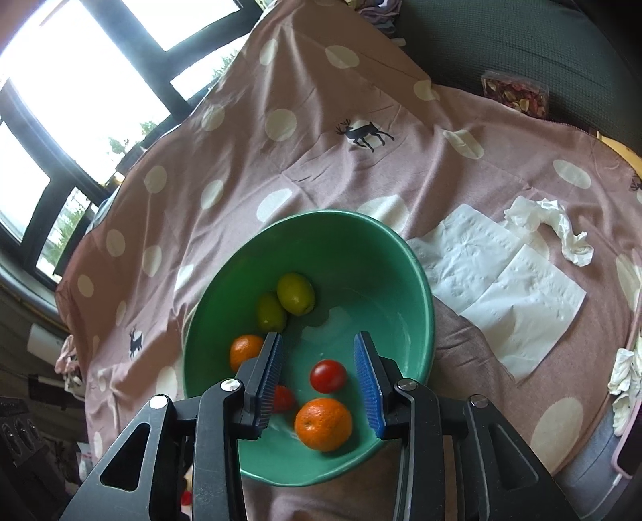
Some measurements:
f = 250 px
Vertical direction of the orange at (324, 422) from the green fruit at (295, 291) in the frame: down
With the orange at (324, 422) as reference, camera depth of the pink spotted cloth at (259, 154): farther.
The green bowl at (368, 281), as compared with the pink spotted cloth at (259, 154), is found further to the right in the image.
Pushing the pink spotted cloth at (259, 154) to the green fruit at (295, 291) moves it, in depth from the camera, closer
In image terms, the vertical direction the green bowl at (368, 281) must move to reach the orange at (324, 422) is down.
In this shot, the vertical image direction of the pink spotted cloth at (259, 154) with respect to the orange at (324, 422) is up.
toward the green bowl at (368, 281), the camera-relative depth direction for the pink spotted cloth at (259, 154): closer
